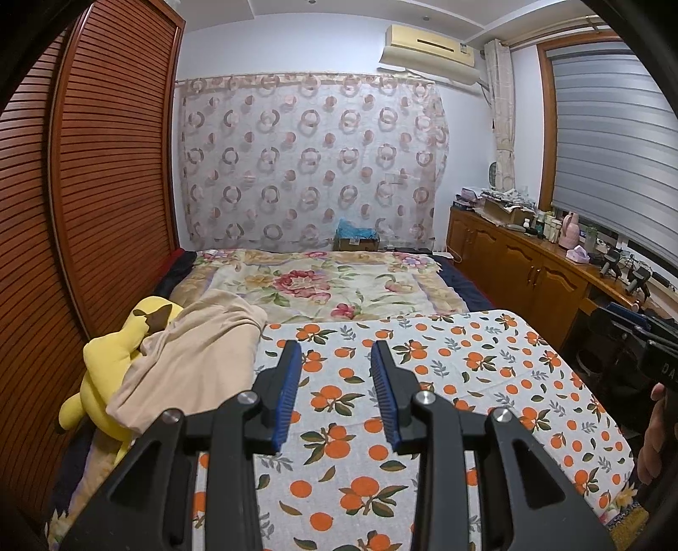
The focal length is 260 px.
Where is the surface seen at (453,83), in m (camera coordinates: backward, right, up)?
(-1.669, 1.059, 1.805)

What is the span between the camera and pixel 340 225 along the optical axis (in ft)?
7.11

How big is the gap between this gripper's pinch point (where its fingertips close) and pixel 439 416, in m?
0.07

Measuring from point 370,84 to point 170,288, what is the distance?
6.703ft

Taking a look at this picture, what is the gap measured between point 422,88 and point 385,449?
2.44 meters

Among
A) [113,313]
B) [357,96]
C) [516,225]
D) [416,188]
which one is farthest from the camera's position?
[416,188]

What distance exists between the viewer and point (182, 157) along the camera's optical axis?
172.4 centimetres

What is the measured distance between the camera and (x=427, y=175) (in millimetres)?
2019

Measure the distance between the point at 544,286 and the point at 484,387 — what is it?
4.286 feet

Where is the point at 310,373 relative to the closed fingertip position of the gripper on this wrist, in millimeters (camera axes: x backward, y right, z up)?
(-212, -35, -92)

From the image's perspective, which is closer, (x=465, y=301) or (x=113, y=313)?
(x=113, y=313)

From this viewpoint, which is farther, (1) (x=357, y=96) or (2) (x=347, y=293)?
(1) (x=357, y=96)

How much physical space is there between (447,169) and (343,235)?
1141 millimetres

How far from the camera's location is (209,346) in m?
0.32

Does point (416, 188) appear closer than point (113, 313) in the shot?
No

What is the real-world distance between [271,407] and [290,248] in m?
2.19

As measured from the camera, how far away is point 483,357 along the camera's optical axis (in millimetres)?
364

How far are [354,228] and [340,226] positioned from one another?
116mm

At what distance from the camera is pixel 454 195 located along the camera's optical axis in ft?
7.07

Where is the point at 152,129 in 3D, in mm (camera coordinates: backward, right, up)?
(-775, -806, 665)

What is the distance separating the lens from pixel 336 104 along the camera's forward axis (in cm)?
173.4

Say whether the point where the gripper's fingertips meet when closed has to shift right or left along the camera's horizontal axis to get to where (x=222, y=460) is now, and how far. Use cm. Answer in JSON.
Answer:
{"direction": "left", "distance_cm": 2.8}

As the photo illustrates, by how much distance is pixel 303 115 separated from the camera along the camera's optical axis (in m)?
1.75

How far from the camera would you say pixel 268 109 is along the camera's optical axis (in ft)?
5.53

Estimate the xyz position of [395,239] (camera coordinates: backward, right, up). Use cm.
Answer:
(-224.4, 51.8, 37.4)

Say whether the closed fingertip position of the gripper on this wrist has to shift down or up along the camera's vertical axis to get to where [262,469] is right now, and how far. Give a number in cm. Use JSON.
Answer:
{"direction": "down", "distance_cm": 15.8}

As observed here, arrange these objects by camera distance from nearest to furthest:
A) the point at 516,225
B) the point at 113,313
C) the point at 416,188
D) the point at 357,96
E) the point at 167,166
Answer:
the point at 113,313, the point at 167,166, the point at 516,225, the point at 357,96, the point at 416,188
